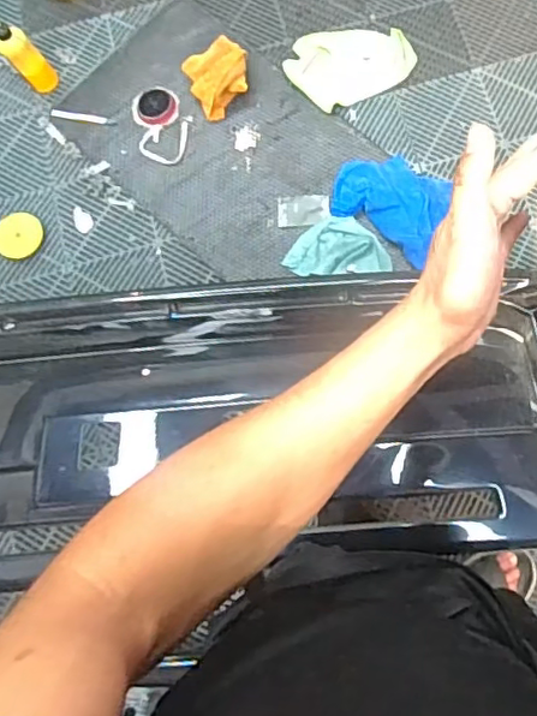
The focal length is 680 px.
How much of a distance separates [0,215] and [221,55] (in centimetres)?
57.9

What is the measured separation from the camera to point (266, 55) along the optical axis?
57.63 inches

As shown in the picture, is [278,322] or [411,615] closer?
[411,615]

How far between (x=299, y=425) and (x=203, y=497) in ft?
0.20

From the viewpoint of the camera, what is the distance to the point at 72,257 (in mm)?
1502

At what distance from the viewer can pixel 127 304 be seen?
95.7cm

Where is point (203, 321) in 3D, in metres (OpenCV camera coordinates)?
(-0.083, -0.055, 0.961)

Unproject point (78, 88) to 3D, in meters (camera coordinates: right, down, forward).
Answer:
(-0.410, -0.600, 1.512)

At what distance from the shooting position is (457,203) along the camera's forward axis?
35.0 cm

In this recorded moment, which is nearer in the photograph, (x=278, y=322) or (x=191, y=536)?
(x=191, y=536)

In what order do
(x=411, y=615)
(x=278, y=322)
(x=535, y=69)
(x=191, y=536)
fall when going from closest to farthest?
(x=191, y=536) → (x=411, y=615) → (x=278, y=322) → (x=535, y=69)

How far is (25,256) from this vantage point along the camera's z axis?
1.51 m

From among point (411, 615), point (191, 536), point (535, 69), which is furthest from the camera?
point (535, 69)

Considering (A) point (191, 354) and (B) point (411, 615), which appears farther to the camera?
(A) point (191, 354)

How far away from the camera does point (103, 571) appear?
347 mm

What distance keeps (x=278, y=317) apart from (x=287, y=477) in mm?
584

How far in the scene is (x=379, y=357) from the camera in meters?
0.38

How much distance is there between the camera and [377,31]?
144.4cm

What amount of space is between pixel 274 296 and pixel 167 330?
0.515 ft

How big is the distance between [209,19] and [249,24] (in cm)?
9.0

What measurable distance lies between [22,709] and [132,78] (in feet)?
4.71

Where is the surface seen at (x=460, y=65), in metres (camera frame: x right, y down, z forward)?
(0.432, -0.659, 1.411)

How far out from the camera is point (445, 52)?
141.5 centimetres
